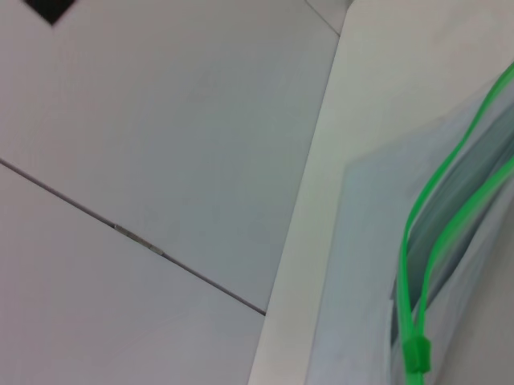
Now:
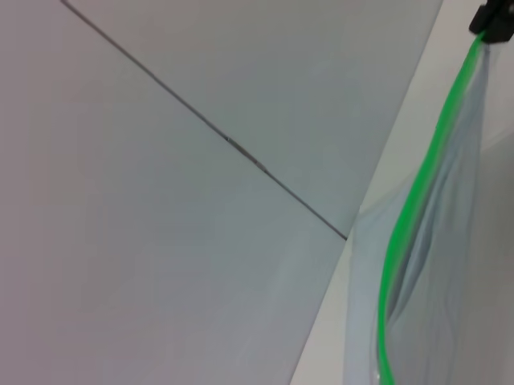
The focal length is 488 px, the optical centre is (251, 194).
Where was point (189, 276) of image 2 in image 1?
out of view
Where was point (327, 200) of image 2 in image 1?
[237, 273]
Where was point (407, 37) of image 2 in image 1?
[303, 89]
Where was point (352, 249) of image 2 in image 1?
[270, 323]
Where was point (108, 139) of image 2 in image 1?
out of view
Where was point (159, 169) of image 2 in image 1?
[30, 279]
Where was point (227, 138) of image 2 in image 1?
[114, 227]
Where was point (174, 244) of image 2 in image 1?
[57, 364]
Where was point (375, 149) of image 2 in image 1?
[284, 209]
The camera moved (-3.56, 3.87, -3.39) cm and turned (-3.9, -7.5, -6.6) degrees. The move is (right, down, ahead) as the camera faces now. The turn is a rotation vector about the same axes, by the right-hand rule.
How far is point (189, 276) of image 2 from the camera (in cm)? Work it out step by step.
Same point in image 1: out of view, so can't triangulate
Estimated depth: about 39.3 cm
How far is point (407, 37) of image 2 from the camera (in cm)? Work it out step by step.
Same point in image 1: (303, 89)
Lens distortion: small
Without the rotation = (303, 89) rotated by (3.9, 7.5, 6.6) degrees = (385, 61)
Disparity in y = 61 - 37 = 24 px
Pixels from centre = 61 - 194 = -133 px
Depth = (focal length * move down - pixels from centre * move ahead) / disparity = (488 * 3.87 - (-133) * (-3.39)) / 24 = (1888.56 - 450.87) / 24 = 1437.69 / 24 = 59.9 cm
